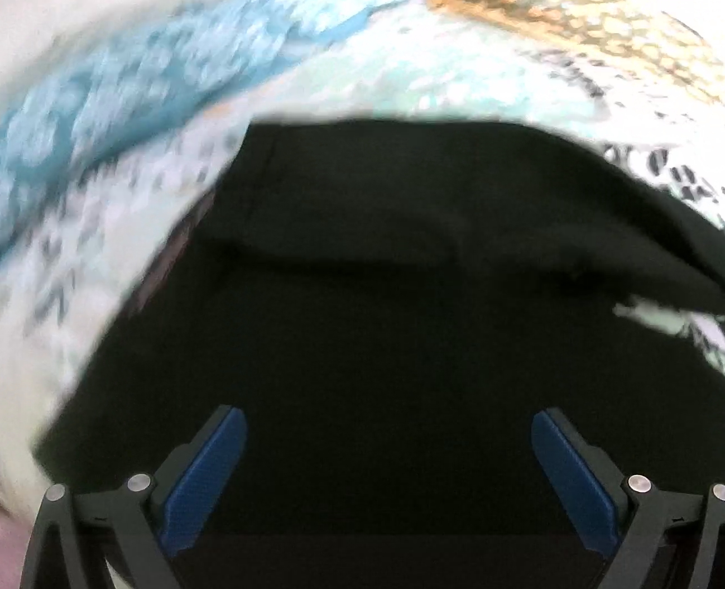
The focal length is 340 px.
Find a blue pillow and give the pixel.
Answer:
(111,80)

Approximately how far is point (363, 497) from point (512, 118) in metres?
0.402

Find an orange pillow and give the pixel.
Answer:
(575, 24)

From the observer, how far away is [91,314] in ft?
0.641

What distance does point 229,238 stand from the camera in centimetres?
19.9

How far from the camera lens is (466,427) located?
0.428 feet

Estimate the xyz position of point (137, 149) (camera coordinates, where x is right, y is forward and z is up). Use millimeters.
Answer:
(-286, 336, 184)

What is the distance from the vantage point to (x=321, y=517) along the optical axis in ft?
0.371

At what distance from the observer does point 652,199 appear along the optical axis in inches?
7.93

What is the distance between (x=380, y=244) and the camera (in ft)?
0.604

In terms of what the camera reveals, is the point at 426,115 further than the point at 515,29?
No

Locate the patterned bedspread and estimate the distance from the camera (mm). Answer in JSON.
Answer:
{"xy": [111, 253], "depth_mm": 233}

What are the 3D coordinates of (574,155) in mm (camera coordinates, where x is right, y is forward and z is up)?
(176, 232, 120)

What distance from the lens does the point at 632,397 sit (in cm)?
12.6

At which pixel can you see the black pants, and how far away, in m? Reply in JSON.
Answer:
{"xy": [390, 287], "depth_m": 0.174}

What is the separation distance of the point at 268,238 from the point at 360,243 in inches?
2.15

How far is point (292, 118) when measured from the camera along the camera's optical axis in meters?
0.341

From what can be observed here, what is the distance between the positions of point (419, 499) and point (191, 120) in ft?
1.534

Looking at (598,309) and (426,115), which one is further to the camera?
(426,115)

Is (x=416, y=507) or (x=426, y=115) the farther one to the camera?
(x=426, y=115)

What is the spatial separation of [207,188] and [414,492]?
284 mm
